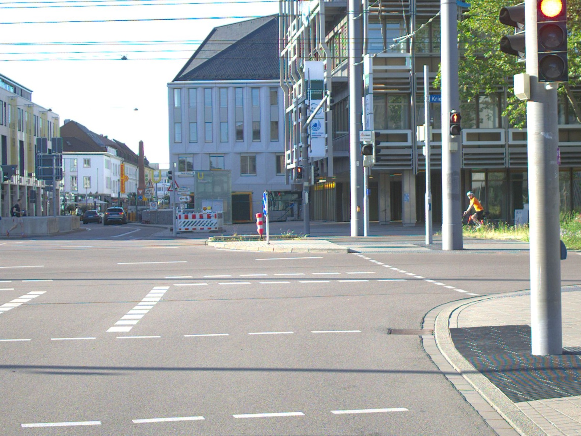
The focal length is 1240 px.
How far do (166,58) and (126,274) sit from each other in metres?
15.1

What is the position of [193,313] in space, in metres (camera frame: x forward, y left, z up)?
(15.87, 1.24, -1.21)

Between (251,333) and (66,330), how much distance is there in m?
2.09

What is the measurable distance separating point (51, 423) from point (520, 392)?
11.7 feet

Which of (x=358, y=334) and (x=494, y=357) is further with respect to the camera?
(x=358, y=334)

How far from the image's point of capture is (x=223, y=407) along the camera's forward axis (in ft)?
29.3

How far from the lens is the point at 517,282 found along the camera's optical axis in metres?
21.1

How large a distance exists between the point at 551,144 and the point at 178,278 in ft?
158

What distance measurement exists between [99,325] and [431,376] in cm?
520

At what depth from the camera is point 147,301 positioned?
17.8 meters

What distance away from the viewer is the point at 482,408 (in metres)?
8.96

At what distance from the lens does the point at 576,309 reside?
1562cm

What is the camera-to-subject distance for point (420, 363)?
1121 cm

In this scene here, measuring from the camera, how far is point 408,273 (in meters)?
23.1

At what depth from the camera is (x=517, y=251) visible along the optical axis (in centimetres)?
2856

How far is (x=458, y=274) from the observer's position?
2271 centimetres

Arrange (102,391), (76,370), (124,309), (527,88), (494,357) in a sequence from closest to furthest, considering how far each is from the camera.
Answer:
(102,391) < (76,370) < (494,357) < (124,309) < (527,88)

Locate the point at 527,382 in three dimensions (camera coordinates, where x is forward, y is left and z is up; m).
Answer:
(9.95, -1.89, -1.30)

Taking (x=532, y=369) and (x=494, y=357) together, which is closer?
(x=532, y=369)

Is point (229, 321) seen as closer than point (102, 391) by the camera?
No

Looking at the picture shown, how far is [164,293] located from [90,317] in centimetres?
365

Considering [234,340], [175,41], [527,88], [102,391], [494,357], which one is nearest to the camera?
[102,391]

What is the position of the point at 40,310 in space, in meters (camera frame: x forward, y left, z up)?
(16.30, 3.27, -1.20)
